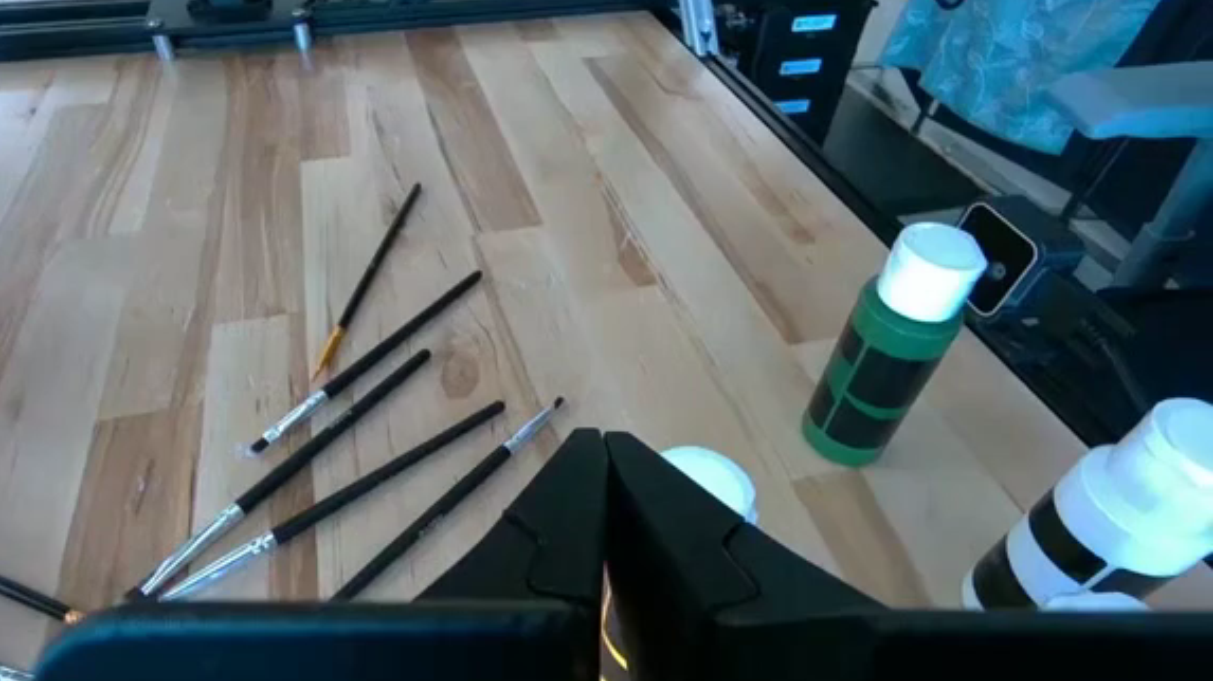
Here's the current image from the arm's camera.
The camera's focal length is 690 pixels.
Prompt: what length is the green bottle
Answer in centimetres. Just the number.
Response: 9.9

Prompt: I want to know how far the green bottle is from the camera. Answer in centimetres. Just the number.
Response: 22.6

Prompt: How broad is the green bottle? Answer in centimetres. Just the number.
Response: 3.3

